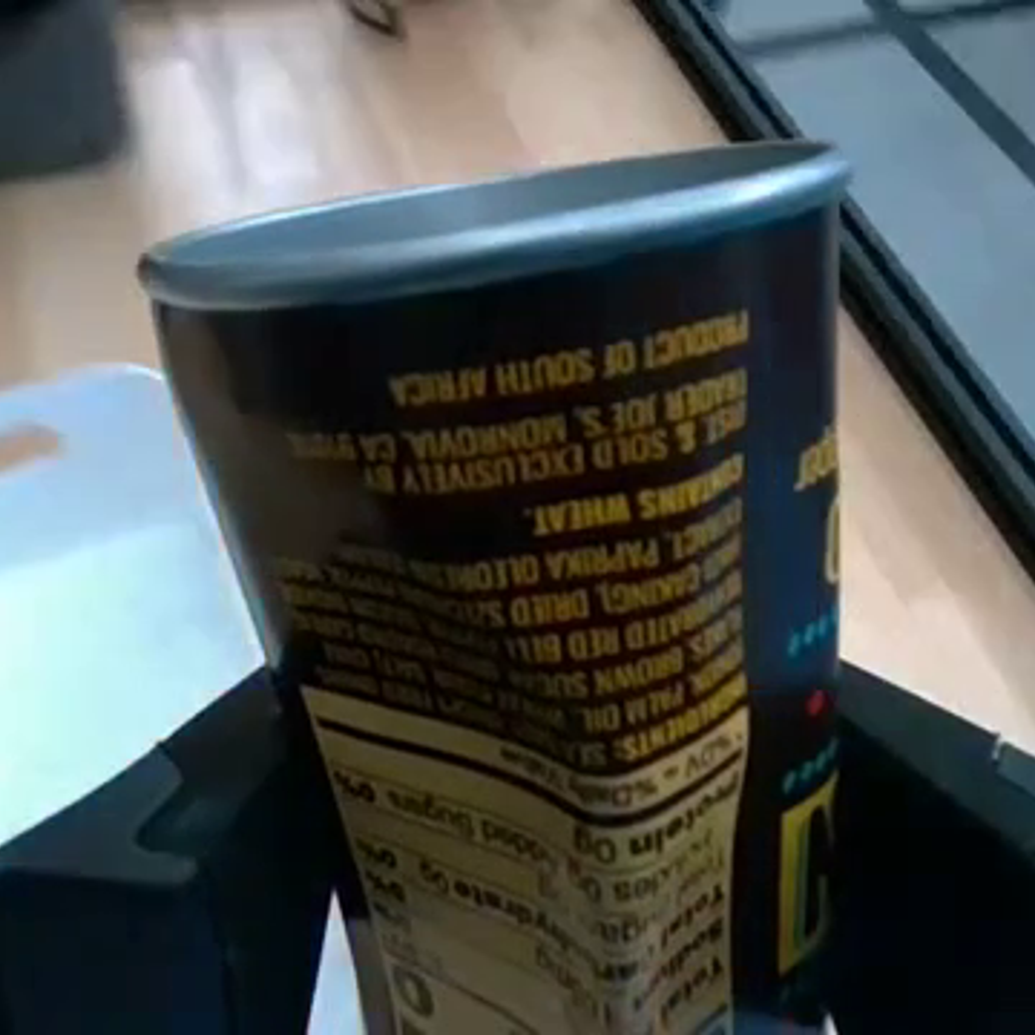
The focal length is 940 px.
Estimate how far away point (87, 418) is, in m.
0.30
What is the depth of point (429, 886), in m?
0.07
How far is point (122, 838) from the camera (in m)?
0.06
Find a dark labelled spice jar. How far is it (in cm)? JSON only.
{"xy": [536, 547], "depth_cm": 5.4}
